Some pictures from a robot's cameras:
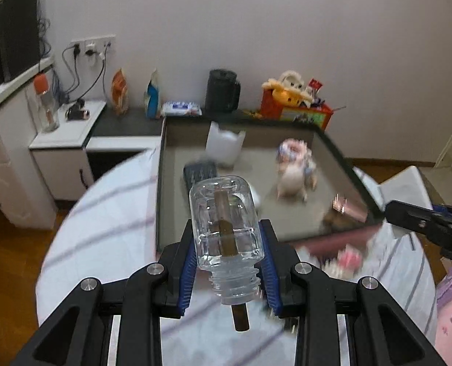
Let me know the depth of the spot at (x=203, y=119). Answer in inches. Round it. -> 14
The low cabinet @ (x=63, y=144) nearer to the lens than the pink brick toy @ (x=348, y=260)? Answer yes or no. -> No.
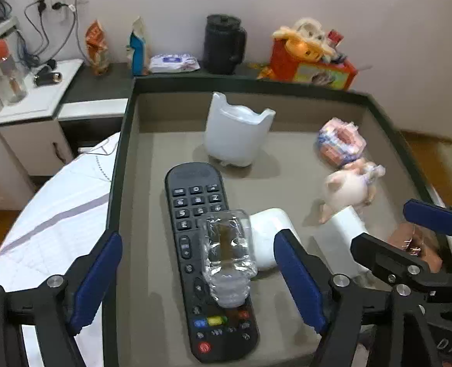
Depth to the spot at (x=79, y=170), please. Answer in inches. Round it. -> 8
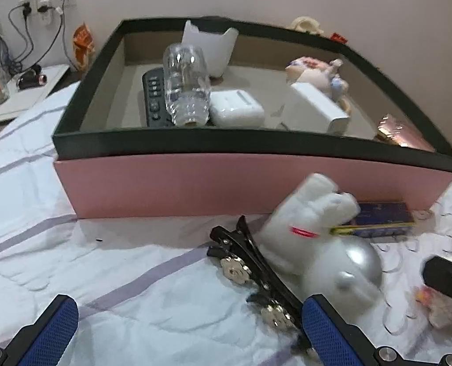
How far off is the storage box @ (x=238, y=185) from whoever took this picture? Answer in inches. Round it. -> 5
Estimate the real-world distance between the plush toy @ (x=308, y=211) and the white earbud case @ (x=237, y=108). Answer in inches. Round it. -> 4
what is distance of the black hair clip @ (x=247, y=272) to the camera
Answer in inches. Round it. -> 5
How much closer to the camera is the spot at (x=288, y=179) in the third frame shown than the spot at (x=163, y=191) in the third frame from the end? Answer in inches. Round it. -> 6
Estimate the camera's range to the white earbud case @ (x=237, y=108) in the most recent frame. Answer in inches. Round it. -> 8
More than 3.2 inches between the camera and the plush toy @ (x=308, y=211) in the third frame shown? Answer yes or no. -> Yes.
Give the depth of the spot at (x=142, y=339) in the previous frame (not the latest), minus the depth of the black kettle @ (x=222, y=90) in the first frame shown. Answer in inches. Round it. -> -33
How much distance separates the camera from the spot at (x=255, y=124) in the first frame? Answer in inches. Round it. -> 15
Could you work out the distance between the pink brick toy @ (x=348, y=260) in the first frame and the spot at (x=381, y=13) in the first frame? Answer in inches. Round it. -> 58
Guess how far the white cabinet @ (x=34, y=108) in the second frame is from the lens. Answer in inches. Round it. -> 24
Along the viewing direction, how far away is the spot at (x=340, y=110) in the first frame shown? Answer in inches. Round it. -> 51
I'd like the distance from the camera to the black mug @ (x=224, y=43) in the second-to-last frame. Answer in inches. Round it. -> 30
